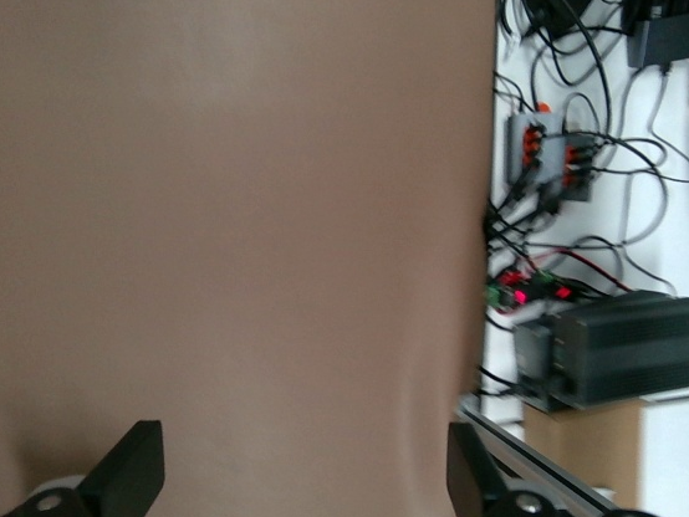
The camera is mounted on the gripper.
<question>Which is closer: the spot at pixel x=636, y=322, the spot at pixel x=96, y=261?</question>
<answer>the spot at pixel x=96, y=261</answer>
<question>Check if the spot at pixel x=55, y=436 is closer to camera than the spot at pixel x=305, y=508.</question>
<answer>yes</answer>
<question>The spot at pixel x=86, y=327 is how far from the camera?</question>
<answer>about 0.532m</answer>
